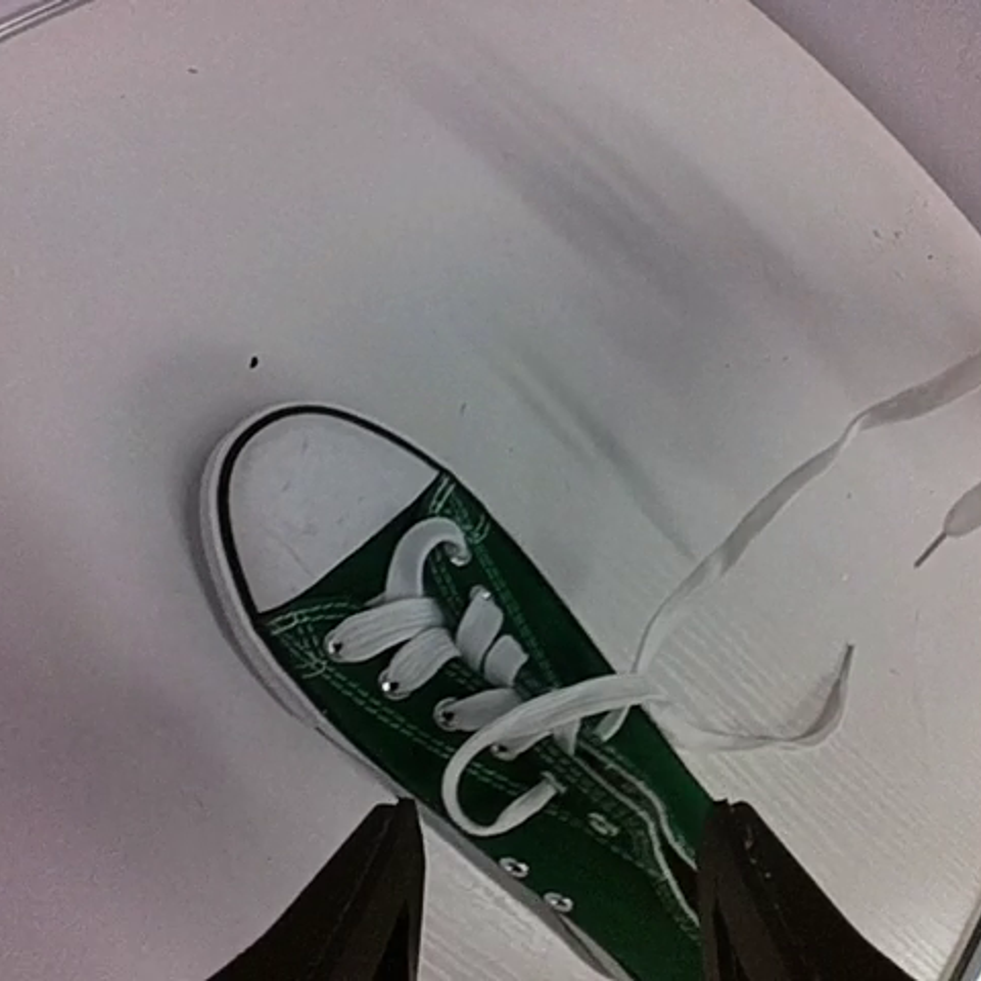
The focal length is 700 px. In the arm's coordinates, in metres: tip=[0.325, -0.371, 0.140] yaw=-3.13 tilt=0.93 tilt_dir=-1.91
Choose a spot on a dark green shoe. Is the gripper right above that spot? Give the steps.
Dark green shoe: at (385, 608)
Spot straight below the gripper: (428, 794)
Gap right in the picture ≈ -0.015 m
Gap up in the picture ≈ 0.049 m
Picture right, in the arm's axes = (cos(yaw), sin(yaw)) = (cos(-3.13), sin(-3.13)) = (-1.000, -0.012)
Picture up, in the arm's axes = (-sin(yaw), cos(yaw)) = (0.012, -1.000)
Move = gap right × picture right + gap up × picture up = -0.015 × (-1.000, -0.012) + 0.049 × (0.012, -1.000) = (0.016, -0.049) m
Goal = tip + move = (0.325, -0.371) + (0.016, -0.049) = (0.341, -0.420) m
Length of the move = √(0.016² + (-0.049)²) = 0.052 m
Lined up (within 0.02 m)? 0.052 ≥ 0.02, so no
